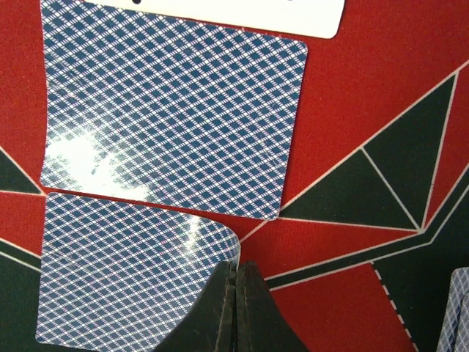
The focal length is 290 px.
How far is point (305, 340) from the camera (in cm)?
11.7
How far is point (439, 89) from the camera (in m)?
0.101
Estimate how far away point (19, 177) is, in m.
0.102
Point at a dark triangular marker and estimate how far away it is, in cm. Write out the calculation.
Location: (403, 150)
Edges: (375, 136), (438, 150)
Size in pixels = sqrt((438 - 375)**2 + (150 - 136)**2) = 65 px
Real size ~ 2.4 cm
Distance from the camera = focal length * real size / size in pixels = 290 * 2.4 / 65 = 10.7 cm
